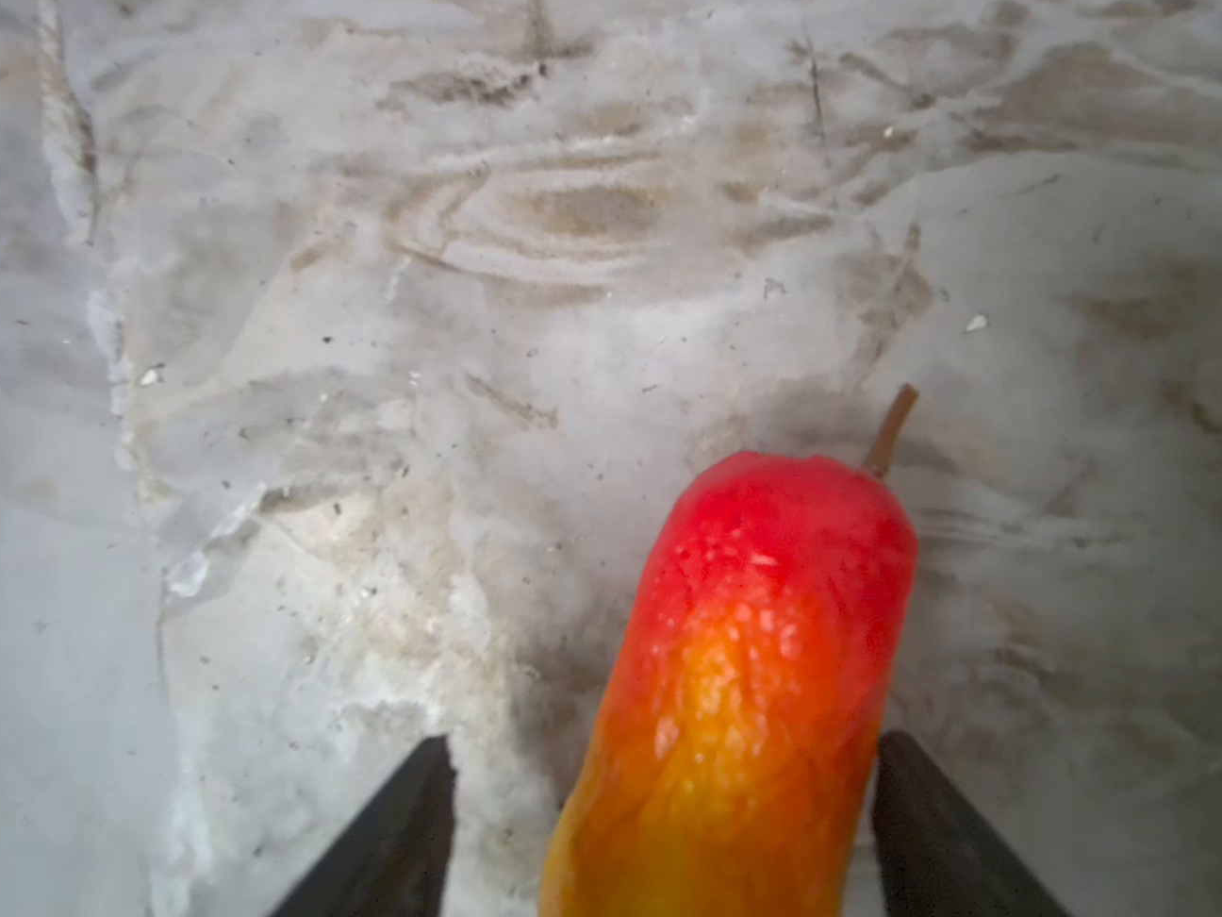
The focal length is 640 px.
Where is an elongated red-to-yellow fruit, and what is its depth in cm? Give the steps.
Pixel: (695, 869)
Edge pixels: (619, 656), (882, 715)
Span in the image = √((882 − 619)² + (715 − 656)²) = 270 px
Actual span ≈ 3.5 cm
Depth = focal length × actual span / span in the image = 640 × 3.5 / 270 = 8.3 cm
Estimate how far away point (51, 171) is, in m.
0.124
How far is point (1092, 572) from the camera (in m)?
0.111
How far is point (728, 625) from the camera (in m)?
0.080
